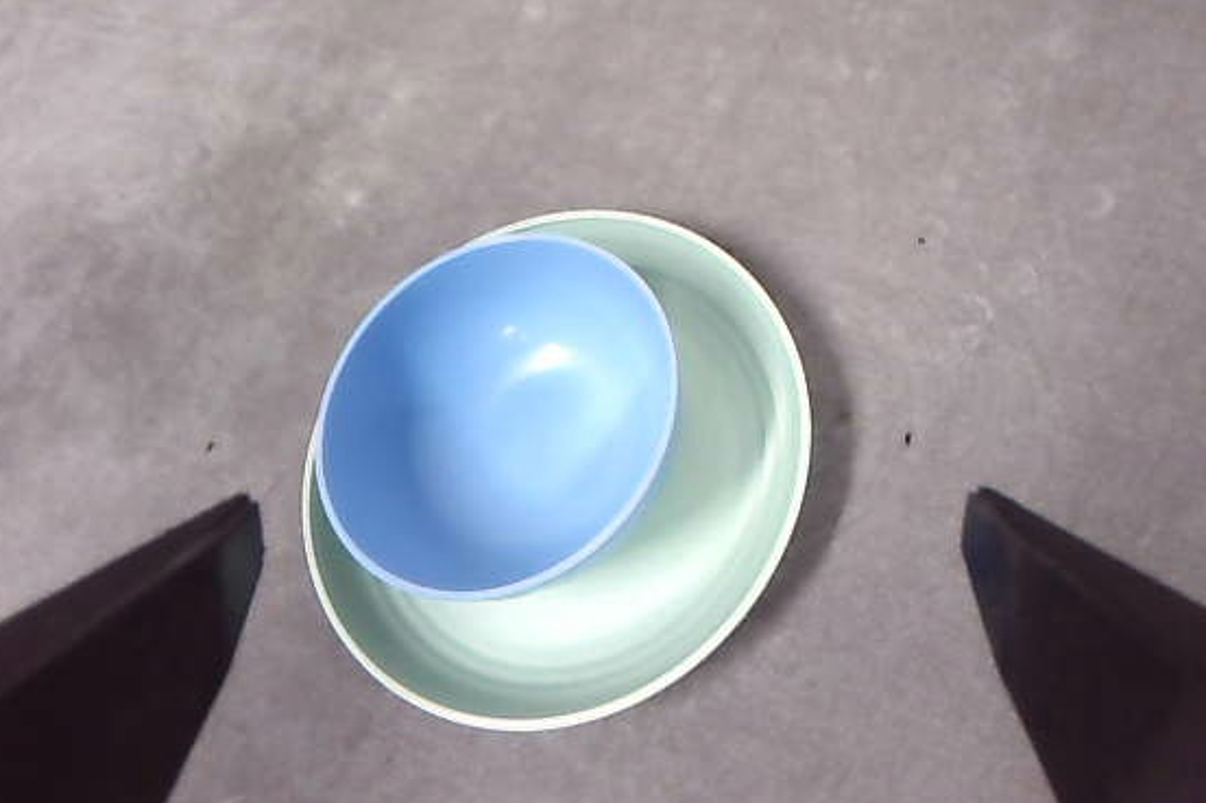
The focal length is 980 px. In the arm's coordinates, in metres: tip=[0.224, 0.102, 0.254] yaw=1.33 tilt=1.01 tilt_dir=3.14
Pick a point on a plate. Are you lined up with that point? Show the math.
Plate: pixel (727, 509)
Where the gripper would land, going straight down: (868, 785)
Offset right in the picture ≈ -0.036 m
Offset up in the picture ≈ 0.090 m
Picture right, in the arm's axes = (cos(yaw), sin(yaw)) = (cos(1.33), sin(1.33)) = (0.238, 0.971)
Picture up, in the arm's axes = (-sin(yaw), cos(yaw)) = (-0.971, 0.238)
Move = offset right × picture right + offset up × picture up = -0.036 × (0.238, 0.971) + 0.090 × (-0.971, 0.238) = (-0.096, -0.014) m
New position = tip + move = (0.224, 0.102) + (-0.096, -0.014) = (0.128, 0.088) m
Distance to move = √((-0.096)² + (-0.014)²) = 0.097 m
Lined up (within 0.02 m)? 0.097 ≥ 0.02, so no
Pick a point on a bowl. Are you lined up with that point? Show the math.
Bowl: pixel (493, 413)
Where the gripper would land, going straight down: (868, 785)
Offset right in the picture ≈ -0.129 m
Offset up in the picture ≈ 0.139 m
Picture right, in the arm's axes = (cos(yaw), sin(yaw)) = (cos(1.33), sin(1.33)) = (0.238, 0.971)
Picture up, in the arm's axes = (-sin(yaw), cos(yaw)) = (-0.971, 0.238)
Move = offset right × picture right + offset up × picture up = -0.129 × (0.238, 0.971) + 0.139 × (-0.971, 0.238) = (-0.166, -0.092) m
New position = tip + move = (0.224, 0.102) + (-0.166, -0.092) = (0.058, 0.010) m
Distance to move = √((-0.166)² + (-0.092)²) = 0.190 m
Lined up (within 0.02 m)? 0.190 ≥ 0.02, so no
